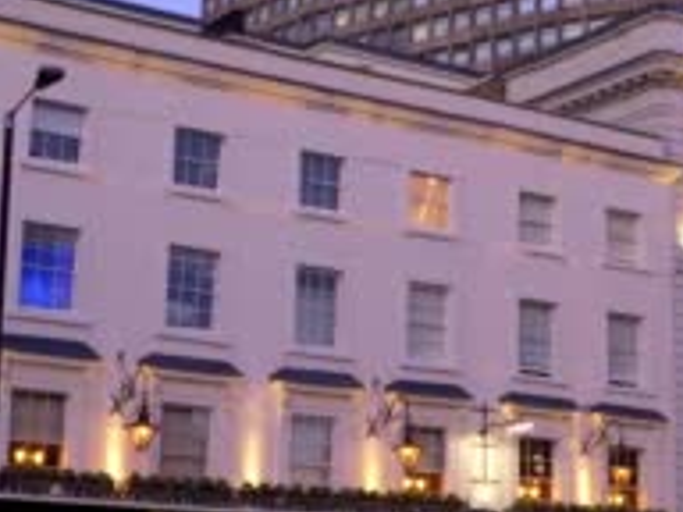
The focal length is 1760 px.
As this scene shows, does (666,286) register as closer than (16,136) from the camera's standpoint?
No

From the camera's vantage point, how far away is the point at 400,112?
38.7m

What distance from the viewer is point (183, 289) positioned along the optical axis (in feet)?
116

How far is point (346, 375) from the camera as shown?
36594mm

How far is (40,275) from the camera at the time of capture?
110ft

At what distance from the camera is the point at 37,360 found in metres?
33.0

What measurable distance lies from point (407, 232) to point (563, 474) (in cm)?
650

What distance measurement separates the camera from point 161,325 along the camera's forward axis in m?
34.7

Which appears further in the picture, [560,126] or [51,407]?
[560,126]

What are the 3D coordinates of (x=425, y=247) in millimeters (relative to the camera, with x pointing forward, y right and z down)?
(38498, 1831, -198)

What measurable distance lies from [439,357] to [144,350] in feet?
23.1

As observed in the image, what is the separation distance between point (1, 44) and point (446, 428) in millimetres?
12260

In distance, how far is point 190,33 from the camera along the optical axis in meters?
36.3

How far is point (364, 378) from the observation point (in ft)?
121

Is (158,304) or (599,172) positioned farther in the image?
(599,172)

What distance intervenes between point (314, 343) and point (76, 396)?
5603mm

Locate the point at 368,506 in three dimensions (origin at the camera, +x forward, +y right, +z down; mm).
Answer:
(35597, 543, 5046)

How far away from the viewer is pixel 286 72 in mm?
37233

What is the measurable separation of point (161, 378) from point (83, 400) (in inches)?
66.6

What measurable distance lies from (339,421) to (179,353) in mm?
3879

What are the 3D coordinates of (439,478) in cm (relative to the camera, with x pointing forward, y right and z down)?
(3749, 208, 472)
